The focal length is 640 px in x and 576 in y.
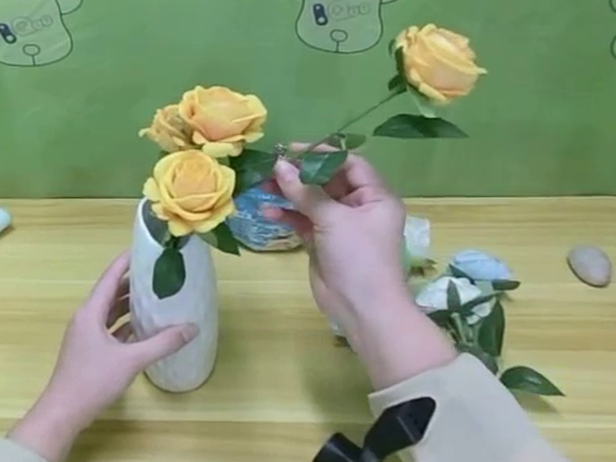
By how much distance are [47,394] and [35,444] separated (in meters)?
0.038

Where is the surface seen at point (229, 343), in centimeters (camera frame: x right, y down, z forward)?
(-7.6, 11.8, 62.8)

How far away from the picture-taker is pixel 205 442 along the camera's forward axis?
546 millimetres

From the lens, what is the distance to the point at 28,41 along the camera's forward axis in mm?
592

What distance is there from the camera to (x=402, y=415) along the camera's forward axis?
38.1 cm

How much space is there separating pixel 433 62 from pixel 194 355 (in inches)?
12.70

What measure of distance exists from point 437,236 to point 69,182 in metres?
0.438

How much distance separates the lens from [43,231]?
73.6 cm

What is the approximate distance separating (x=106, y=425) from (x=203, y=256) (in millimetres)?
197

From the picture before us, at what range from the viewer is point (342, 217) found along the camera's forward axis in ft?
1.334

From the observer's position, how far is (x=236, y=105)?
406 mm

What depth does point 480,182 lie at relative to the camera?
851 mm

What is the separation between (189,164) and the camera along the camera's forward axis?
0.391 meters

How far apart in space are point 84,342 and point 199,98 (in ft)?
0.730

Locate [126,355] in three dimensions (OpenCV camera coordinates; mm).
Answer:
(-134, 102, 474)

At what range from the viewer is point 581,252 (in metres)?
0.775

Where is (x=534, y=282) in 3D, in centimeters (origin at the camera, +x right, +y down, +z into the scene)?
(22.5, 5.4, 73.9)
